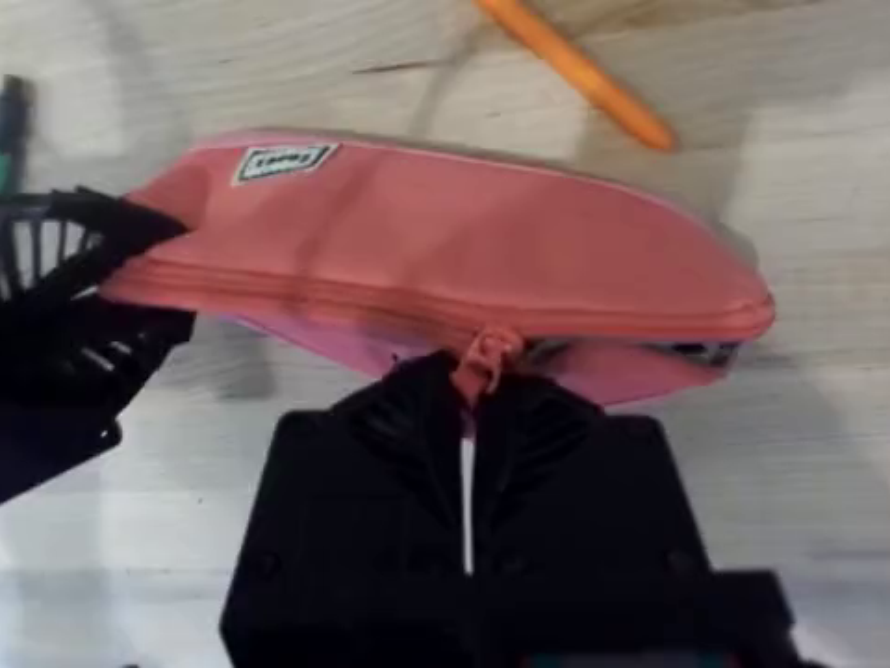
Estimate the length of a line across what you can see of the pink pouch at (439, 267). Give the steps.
Real span ≈ 19.1 cm
Endpoints: (189, 228), (771, 320)
Span in the image = sqrt((771 - 189)^2 + (320 - 228)^2) = 589 px
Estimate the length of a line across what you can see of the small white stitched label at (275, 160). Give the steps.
Real span ≈ 3.5 cm
Endpoints: (240, 167), (337, 148)
Span in the image = sqrt((337 - 240)^2 + (167 - 148)^2) = 99 px
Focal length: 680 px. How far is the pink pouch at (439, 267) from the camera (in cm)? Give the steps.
Distance = focal length * real span / span in the image = 680 * 19.1 / 589 = 22.1 cm
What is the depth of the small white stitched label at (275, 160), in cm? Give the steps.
Distance = focal length * real span / span in the image = 680 * 3.5 / 99 = 24.0 cm
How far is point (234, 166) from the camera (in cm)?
24.6
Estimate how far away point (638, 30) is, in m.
0.25
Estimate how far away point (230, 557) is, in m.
0.35
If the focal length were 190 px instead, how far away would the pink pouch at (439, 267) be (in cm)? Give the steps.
Distance = focal length * real span / span in the image = 190 * 19.1 / 589 = 6.2 cm
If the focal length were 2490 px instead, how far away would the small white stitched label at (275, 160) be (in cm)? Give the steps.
Distance = focal length * real span / span in the image = 2490 * 3.5 / 99 = 88.0 cm
